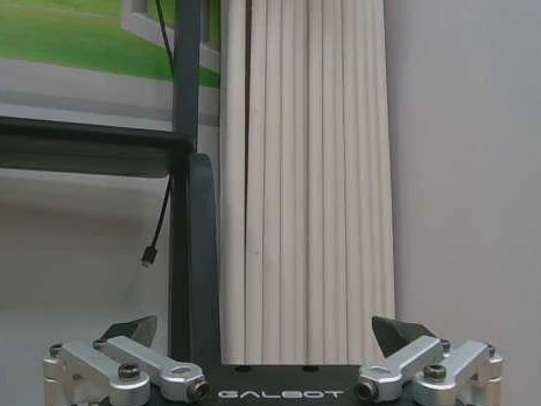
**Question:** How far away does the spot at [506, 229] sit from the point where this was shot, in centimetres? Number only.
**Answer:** 78.1

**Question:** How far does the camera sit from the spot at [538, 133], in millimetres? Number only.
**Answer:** 743

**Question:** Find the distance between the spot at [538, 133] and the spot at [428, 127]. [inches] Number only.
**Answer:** 9.1

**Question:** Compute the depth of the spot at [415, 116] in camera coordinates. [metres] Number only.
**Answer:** 0.975

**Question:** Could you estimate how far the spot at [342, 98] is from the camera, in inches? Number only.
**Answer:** 37.6

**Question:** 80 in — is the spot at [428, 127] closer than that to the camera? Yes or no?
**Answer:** Yes.

